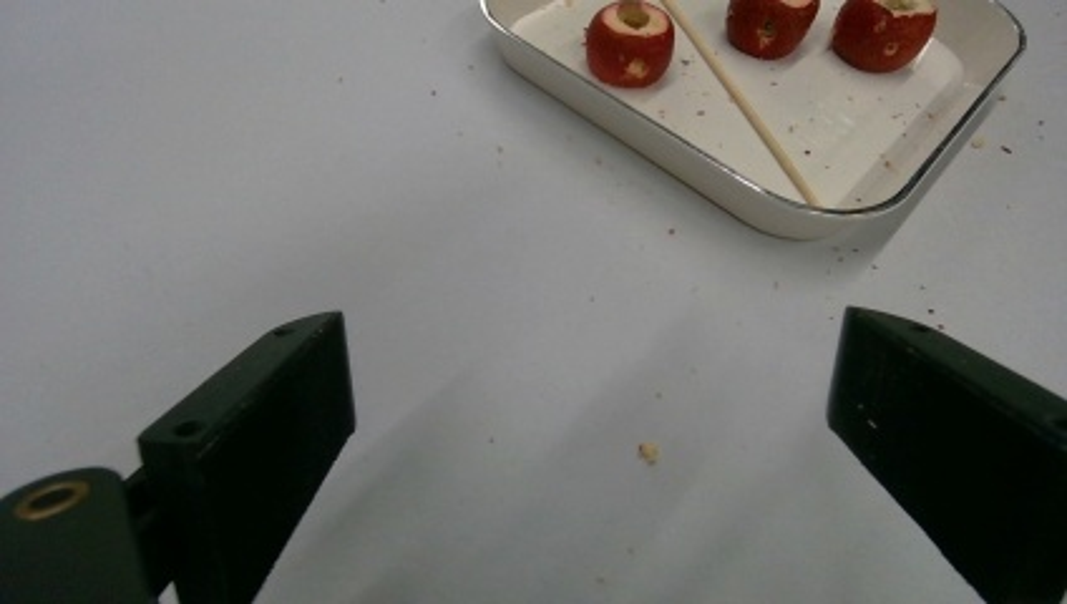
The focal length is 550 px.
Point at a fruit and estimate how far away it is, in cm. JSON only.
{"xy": [632, 44], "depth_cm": 17.0}
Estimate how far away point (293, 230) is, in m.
0.15
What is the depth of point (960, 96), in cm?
19.0
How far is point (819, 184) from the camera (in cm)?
16.4
